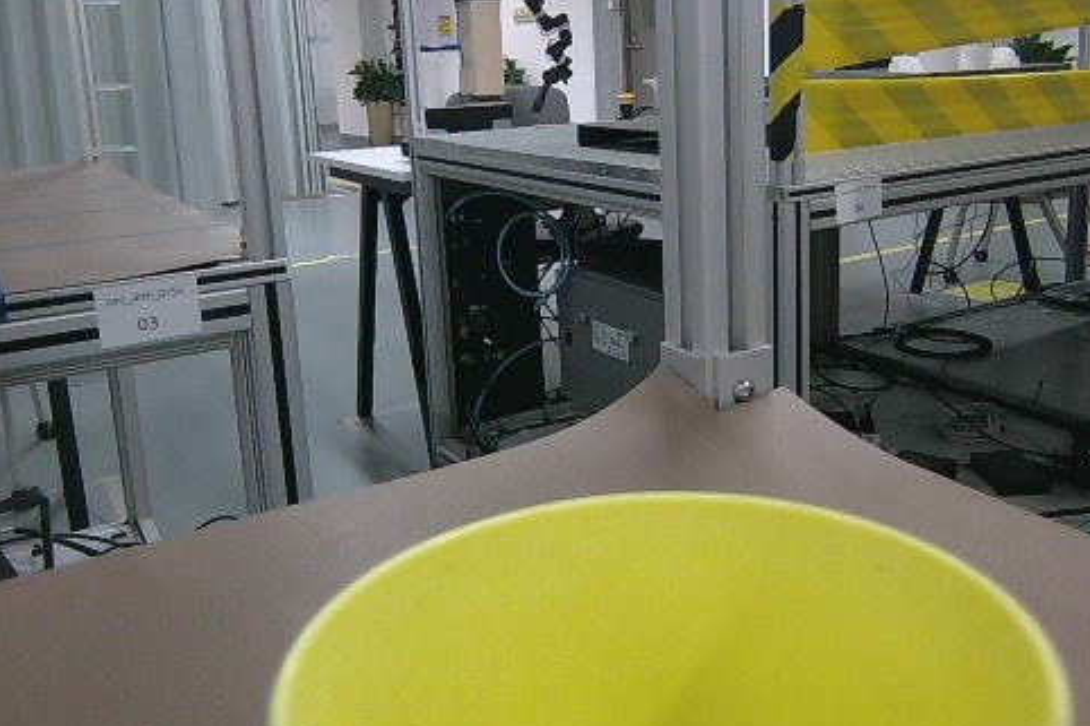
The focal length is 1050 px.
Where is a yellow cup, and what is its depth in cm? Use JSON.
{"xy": [817, 645], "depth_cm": 17.4}
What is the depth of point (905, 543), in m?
0.17
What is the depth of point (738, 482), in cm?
36.0
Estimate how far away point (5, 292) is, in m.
0.85
